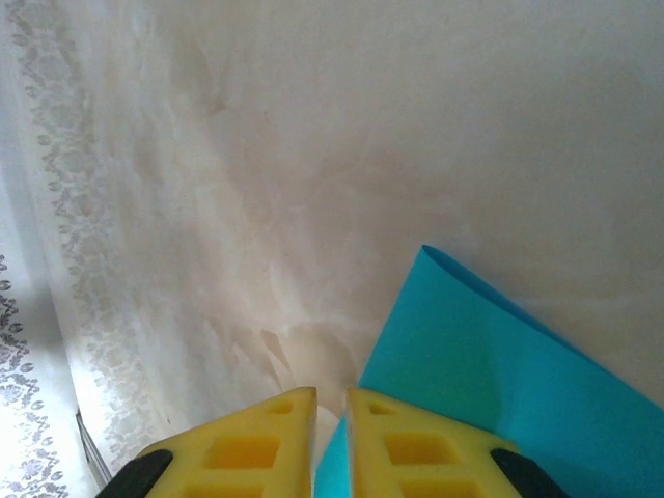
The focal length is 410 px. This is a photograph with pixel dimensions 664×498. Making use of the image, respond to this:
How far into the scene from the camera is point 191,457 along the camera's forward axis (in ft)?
0.203

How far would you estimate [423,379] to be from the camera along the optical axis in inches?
2.97

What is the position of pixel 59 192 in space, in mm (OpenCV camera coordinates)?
(-358, -80, 530)

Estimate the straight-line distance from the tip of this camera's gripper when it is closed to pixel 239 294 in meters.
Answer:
0.052

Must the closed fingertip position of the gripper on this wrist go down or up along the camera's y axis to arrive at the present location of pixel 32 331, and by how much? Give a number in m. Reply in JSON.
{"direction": "down", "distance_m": 0.071}

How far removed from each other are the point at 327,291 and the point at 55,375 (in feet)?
2.095

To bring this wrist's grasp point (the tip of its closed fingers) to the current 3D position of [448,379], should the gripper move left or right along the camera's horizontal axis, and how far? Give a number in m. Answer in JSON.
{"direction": "right", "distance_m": 0.020}

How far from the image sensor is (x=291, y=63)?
88mm

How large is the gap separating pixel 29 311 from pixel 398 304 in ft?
2.070

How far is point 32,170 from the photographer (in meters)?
0.515

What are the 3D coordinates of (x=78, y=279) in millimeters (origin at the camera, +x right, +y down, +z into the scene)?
(-352, 36, 562)

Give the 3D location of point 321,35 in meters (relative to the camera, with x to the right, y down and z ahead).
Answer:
(-0.002, -0.043, 0.080)

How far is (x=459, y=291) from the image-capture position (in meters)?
0.067

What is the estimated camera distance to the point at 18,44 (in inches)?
19.13

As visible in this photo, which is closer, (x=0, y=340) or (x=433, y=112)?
(x=433, y=112)

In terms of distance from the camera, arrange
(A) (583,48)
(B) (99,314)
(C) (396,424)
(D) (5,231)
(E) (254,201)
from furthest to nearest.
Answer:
1. (B) (99,314)
2. (D) (5,231)
3. (E) (254,201)
4. (C) (396,424)
5. (A) (583,48)

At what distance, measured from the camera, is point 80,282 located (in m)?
0.563

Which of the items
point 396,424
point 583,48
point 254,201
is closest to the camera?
point 583,48

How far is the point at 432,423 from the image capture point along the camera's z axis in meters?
0.072

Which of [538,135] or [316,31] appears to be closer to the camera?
[538,135]

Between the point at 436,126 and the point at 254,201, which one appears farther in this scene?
the point at 254,201

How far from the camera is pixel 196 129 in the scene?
0.127m

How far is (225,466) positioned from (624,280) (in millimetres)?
68

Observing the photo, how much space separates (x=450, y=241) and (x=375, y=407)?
0.036m

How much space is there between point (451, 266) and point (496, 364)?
0.017 metres

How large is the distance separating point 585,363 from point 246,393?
11.3 centimetres

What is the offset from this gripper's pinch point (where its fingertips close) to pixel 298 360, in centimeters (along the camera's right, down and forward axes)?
(-1.0, -0.6, 1.9)
